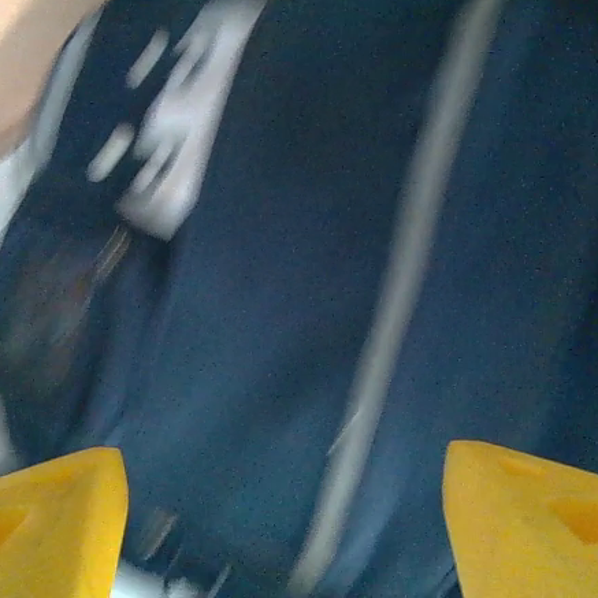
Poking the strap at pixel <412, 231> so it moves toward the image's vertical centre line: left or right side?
right
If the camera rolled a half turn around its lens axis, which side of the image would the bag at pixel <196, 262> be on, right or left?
right
